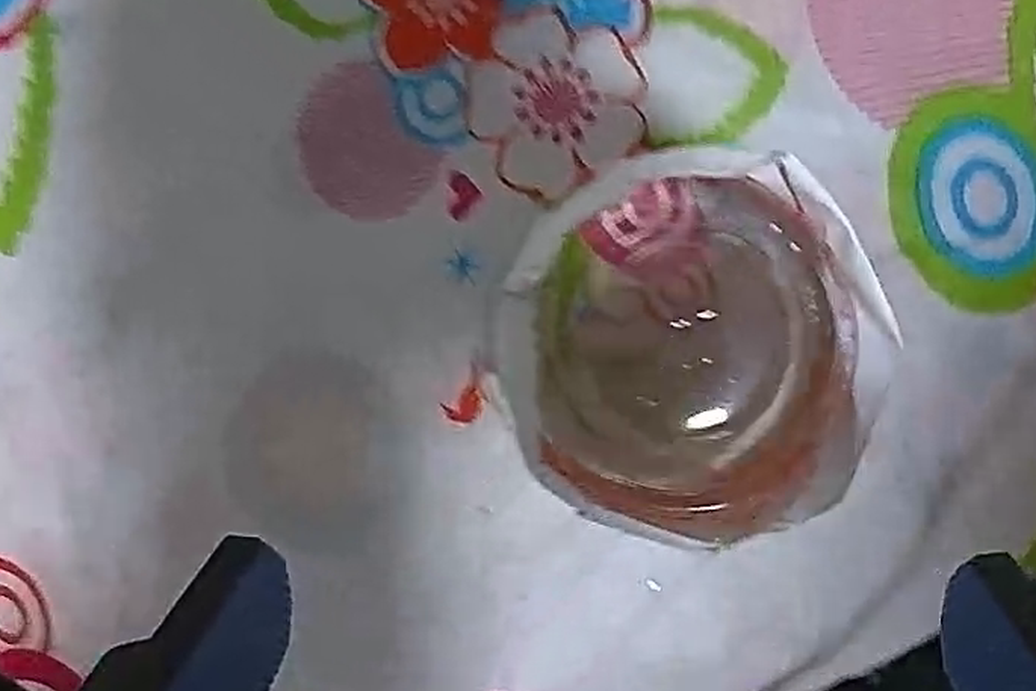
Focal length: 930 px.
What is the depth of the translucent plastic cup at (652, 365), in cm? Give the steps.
Actual span ≈ 6.3 cm
Edge pixels: (509, 415), (879, 287)
Span in the image = √((879 - 509)² + (415 - 287)²) = 392 px
Depth = focal length · actual span / span in the image = 930 · 6.3 / 392 = 14.9 cm
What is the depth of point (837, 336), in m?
0.146
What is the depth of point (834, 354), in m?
0.146
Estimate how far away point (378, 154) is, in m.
0.210
